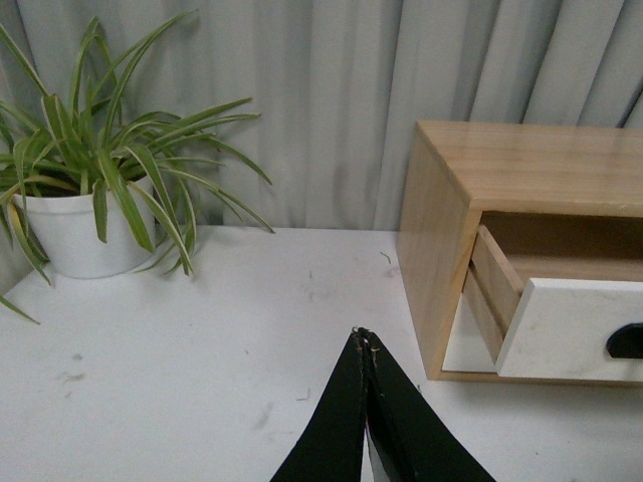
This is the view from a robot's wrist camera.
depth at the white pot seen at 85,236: 51 cm
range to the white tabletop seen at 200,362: 44 cm
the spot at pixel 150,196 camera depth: 49 cm
